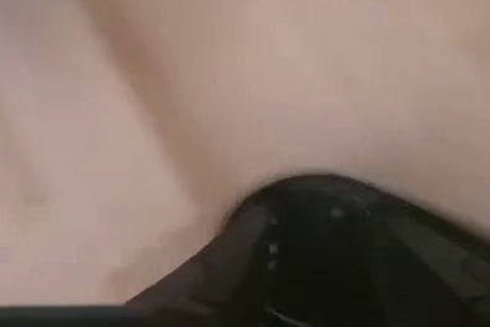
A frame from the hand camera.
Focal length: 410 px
What's the gripper-frame vertical offset between the gripper's line and the small glossy black rounded dish @ [319, 262] (centimeters)?
down 1.2
What's the distance from my viewpoint to the small glossy black rounded dish @ [319, 262] (centimeters)? Digits only.
11.1
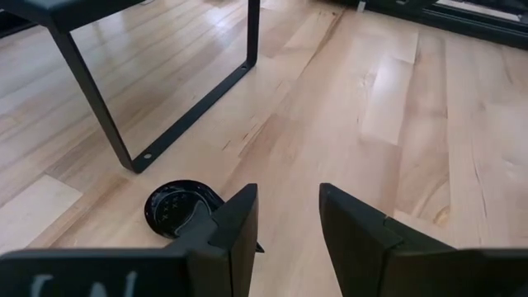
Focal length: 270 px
What's the gripper-frame vertical offset between the gripper's line and the round plate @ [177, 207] (centimeters)?
down 5.3
What's the distance from my viewpoint to the round plate (centimeters)? Digits only.
20.1
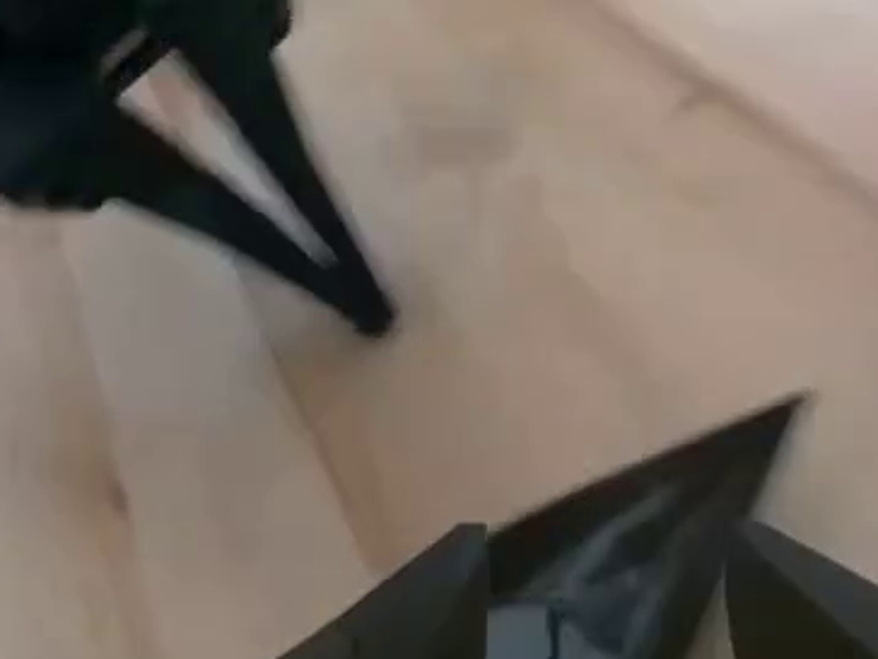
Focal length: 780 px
What's the gripper-frame vertical offset between the gripper's line and the glossy black teardrop plate @ [623, 561] (centimeters)?
down 1.8
What's the distance from my viewpoint to the glossy black teardrop plate @ [623, 561] (centimeters)? Digits only.
14.1
